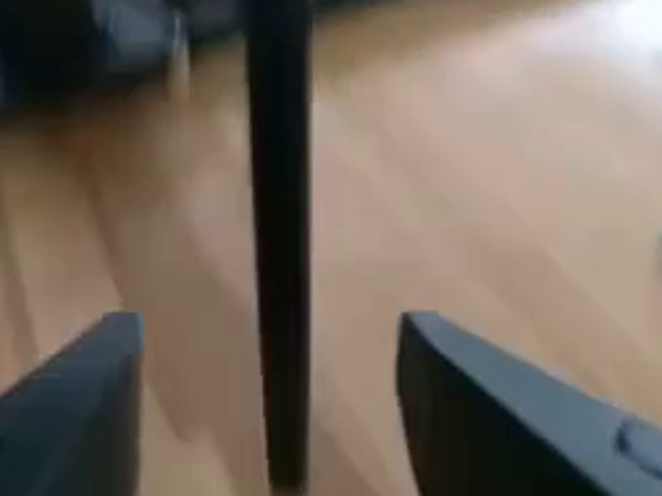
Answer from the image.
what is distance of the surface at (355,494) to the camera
approximately 24.5 cm
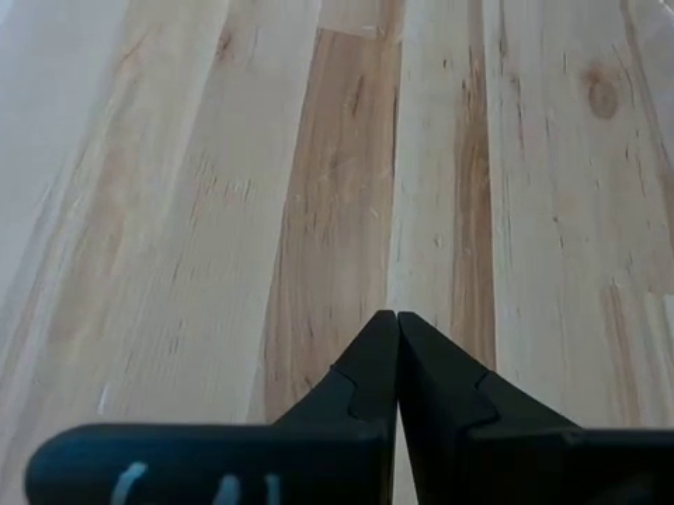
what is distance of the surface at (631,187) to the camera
approximately 21.1 cm
